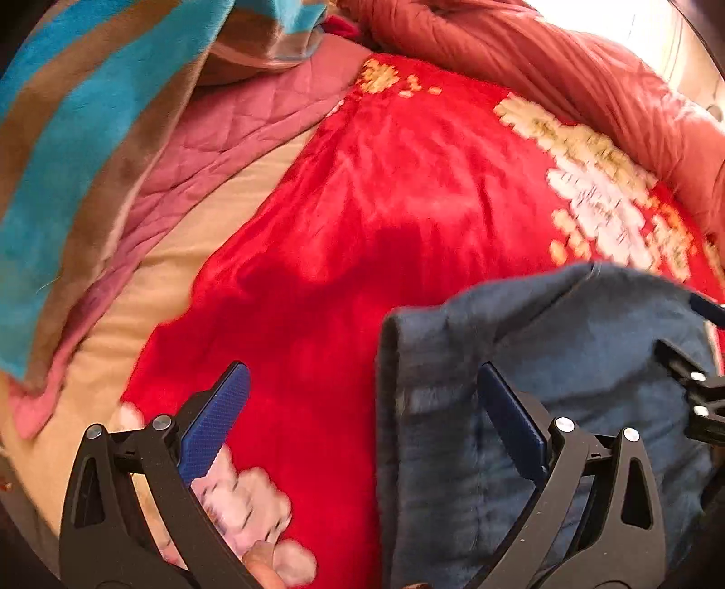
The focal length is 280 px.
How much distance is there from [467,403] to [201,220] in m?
0.224

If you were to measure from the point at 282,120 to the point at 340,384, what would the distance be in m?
0.271

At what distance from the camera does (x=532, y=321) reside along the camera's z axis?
125 mm

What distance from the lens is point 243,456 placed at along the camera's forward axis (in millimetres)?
107

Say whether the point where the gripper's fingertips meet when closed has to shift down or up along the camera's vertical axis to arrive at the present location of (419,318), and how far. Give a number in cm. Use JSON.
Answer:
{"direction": "up", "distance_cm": 2.2}

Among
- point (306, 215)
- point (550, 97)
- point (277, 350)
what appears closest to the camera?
point (277, 350)

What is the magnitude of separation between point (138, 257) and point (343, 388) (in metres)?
0.187

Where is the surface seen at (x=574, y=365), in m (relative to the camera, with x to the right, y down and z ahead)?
(0.118, 0.042, 0.117)

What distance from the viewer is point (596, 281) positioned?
0.430ft

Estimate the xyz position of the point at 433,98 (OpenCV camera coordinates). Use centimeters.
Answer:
(8.9, -23.6, 28.0)

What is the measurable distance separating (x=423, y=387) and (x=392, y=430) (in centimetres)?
2.4

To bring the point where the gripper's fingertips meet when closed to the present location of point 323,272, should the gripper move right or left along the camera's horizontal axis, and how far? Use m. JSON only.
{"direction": "left", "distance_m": 0.019}

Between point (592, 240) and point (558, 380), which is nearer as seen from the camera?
point (558, 380)

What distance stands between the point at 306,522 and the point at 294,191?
0.648 ft

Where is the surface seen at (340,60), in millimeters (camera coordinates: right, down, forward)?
(-29, -315, 288)

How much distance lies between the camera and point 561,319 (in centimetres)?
12.7

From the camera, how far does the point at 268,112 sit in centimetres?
24.0

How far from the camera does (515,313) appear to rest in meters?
0.120

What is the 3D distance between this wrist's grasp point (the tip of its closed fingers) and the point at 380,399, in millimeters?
21

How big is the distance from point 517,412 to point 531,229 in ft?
0.525

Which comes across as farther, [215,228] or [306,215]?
[215,228]

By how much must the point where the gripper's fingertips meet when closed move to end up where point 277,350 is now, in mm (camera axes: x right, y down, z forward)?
(-43, -3, 6)

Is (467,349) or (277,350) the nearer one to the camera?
(467,349)

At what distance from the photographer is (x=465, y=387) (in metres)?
0.111

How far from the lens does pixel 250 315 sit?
13.4cm

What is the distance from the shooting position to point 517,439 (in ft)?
0.230

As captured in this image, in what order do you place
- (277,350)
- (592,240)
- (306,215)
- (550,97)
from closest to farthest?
(277,350) → (306,215) → (592,240) → (550,97)
